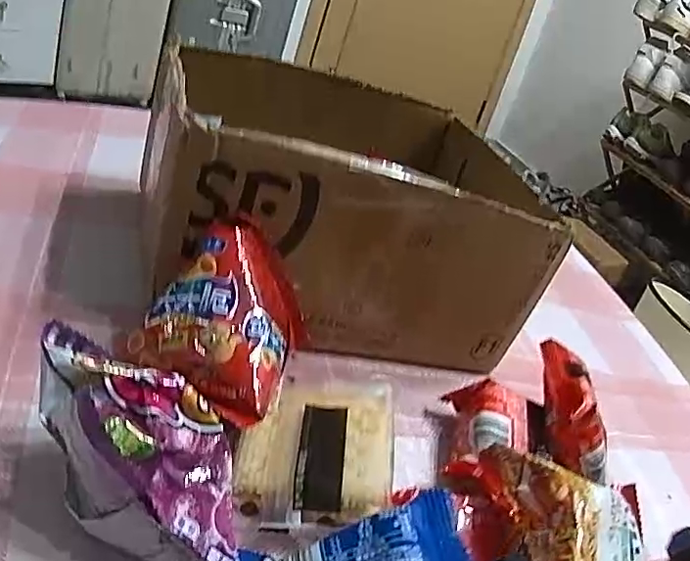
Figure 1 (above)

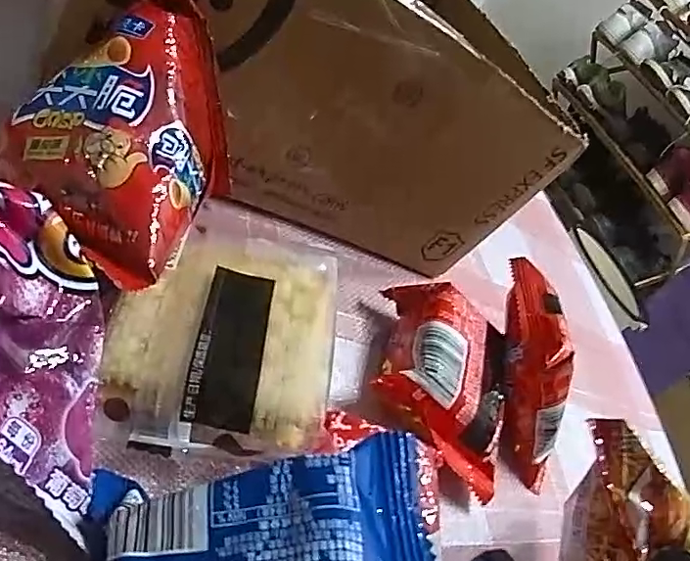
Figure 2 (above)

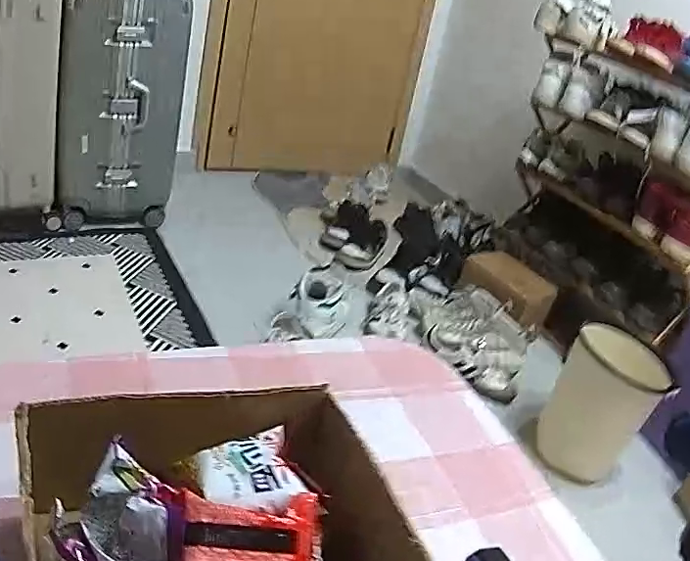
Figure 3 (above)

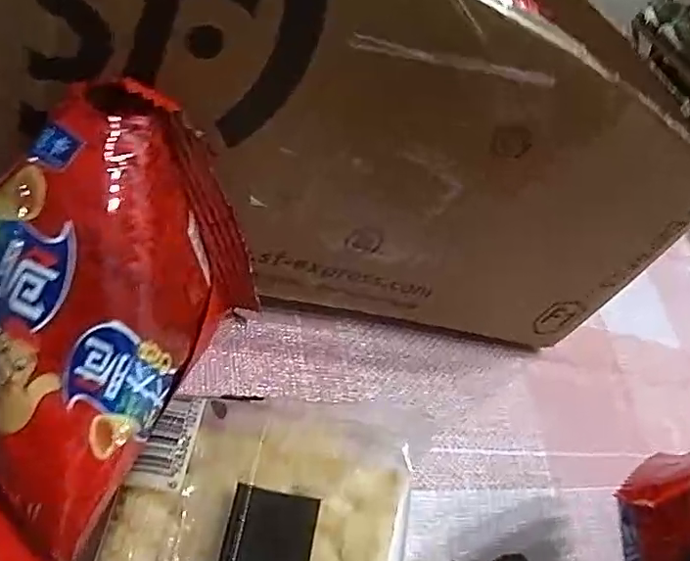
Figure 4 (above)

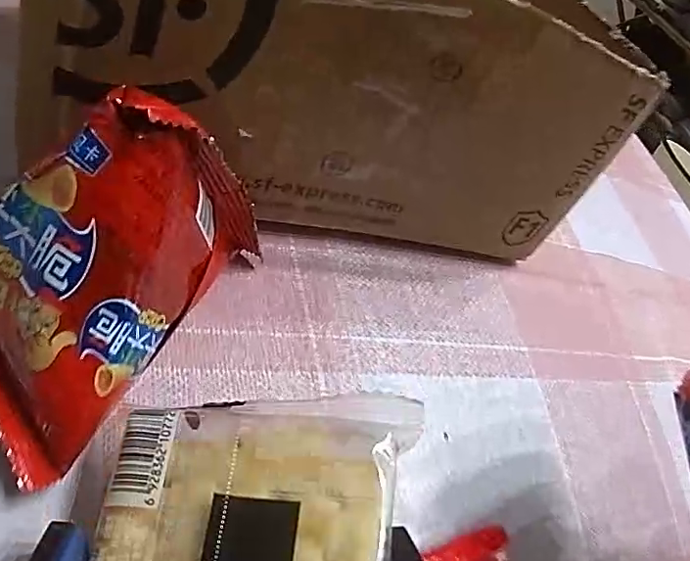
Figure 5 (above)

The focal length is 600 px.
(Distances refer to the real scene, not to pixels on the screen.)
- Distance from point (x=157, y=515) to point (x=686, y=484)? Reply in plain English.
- My estimate is 26.4 cm.
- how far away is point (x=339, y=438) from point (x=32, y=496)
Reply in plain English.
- About 8.4 cm, straight-line.
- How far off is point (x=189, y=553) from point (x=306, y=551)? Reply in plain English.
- That's roughly 2.1 cm.
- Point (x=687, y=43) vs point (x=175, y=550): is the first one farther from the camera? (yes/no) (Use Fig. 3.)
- yes
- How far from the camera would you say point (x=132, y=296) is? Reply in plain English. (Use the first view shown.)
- About 37.0 cm from the camera.
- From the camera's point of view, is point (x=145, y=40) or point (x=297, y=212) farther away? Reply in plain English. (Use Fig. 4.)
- Point (x=297, y=212) is deeper.
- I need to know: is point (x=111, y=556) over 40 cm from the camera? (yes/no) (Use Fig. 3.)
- no
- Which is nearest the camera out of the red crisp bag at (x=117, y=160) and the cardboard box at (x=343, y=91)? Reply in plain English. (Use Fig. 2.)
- Pretty sure it's the red crisp bag.
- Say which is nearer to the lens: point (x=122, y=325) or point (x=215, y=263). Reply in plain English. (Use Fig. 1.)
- Point (x=215, y=263), I think.
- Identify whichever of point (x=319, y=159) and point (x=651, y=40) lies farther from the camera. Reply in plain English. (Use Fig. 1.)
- Point (x=651, y=40) is further away.
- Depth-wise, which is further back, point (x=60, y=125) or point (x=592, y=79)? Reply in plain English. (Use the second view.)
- Farther: point (x=592, y=79)
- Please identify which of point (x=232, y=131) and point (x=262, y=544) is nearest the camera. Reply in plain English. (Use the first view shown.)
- Point (x=262, y=544) is the nearer one.
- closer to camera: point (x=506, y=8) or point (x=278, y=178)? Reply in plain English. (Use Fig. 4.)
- Point (x=506, y=8), by the look of it.
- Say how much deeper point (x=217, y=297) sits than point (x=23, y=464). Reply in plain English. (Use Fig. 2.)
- About 7.5 cm.
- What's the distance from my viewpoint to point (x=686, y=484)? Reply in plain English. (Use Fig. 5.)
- It's 25.4 cm away.
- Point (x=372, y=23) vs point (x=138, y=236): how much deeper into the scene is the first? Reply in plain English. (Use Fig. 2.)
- It's 6.7 cm farther away.
